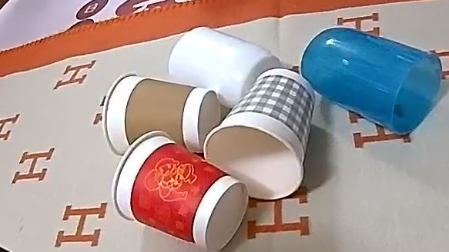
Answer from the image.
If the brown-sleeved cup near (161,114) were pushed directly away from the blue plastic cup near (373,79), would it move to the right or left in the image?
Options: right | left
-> left
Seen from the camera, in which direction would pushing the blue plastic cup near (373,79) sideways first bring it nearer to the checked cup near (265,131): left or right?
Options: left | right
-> left
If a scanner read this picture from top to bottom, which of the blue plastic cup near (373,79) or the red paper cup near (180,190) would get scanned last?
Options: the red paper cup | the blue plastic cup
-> the red paper cup
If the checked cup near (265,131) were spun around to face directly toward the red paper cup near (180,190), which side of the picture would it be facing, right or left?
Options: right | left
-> left
